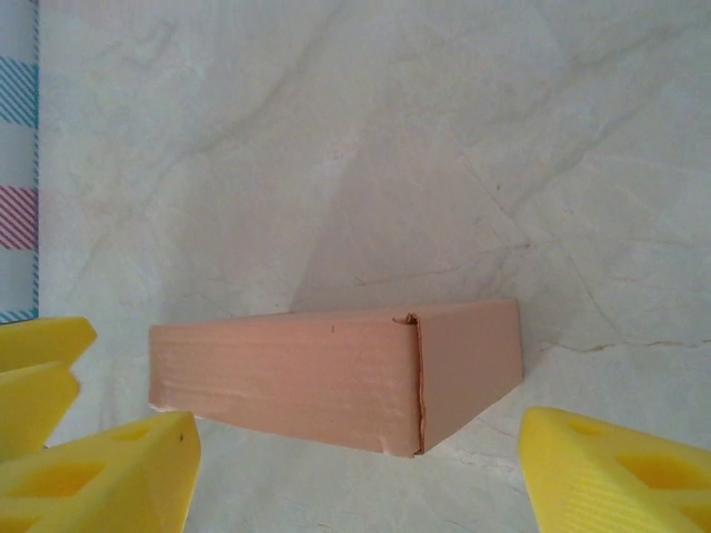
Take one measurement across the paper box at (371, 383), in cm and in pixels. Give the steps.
Actual span ~ 17.7 cm
Opposite edges: (150, 397), (521, 374)
Apparent span = sqrt((521 - 150)**2 + (397 - 374)**2) = 372 px
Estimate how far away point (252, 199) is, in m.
0.32
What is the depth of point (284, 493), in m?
0.30
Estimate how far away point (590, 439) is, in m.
0.07
